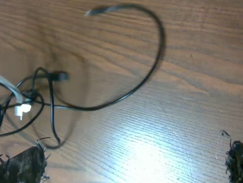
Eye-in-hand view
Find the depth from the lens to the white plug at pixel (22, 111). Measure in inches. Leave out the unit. 15.9
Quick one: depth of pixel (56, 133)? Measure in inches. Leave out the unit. 14.5
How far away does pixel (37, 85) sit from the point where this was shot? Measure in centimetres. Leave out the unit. 38.4
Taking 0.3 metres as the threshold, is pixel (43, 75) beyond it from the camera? yes
